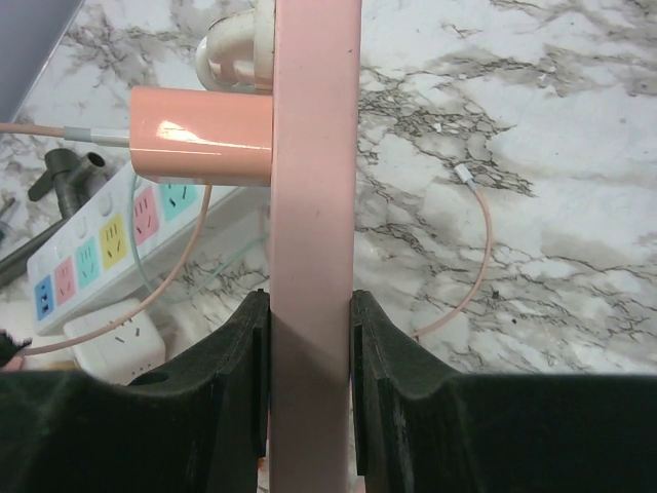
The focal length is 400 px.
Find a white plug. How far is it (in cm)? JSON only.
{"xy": [128, 351], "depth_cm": 30.6}
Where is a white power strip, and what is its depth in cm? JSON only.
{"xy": [83, 271], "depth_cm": 32.3}
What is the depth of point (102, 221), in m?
0.305
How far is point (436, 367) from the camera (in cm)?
7.9
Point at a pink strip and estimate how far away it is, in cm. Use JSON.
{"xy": [318, 35], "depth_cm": 12.2}
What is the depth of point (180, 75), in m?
0.417
